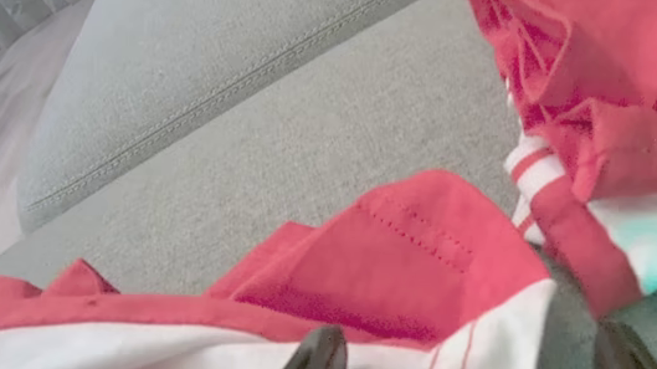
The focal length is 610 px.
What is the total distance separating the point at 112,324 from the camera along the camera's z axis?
135 mm

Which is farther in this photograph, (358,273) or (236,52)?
(236,52)

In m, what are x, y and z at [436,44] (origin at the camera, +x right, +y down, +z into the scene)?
(0.047, -0.060, 0.274)

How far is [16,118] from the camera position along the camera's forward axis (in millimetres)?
2401

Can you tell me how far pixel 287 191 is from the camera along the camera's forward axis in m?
0.236

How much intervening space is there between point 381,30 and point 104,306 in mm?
228

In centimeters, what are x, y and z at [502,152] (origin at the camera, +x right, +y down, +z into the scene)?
(5.3, -1.1, 18.7)

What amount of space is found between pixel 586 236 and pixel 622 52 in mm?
45

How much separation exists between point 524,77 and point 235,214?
0.423ft

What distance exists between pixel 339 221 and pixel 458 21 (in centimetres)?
16.6

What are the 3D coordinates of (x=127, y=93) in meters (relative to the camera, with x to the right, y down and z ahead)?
(-0.159, -0.070, 0.561)

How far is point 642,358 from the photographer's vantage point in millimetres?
84

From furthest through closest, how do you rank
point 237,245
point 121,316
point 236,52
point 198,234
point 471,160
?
point 236,52, point 198,234, point 237,245, point 471,160, point 121,316

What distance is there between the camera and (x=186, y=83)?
0.536 metres

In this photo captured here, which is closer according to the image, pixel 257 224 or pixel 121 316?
pixel 121 316

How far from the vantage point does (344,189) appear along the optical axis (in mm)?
217

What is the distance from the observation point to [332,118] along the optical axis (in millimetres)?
267

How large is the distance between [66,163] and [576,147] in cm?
50.1

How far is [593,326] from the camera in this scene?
0.409 feet

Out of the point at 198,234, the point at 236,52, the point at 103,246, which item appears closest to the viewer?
the point at 198,234

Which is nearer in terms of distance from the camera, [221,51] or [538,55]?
[538,55]

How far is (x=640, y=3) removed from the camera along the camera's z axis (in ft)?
0.487

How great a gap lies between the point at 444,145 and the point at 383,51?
10.7 cm
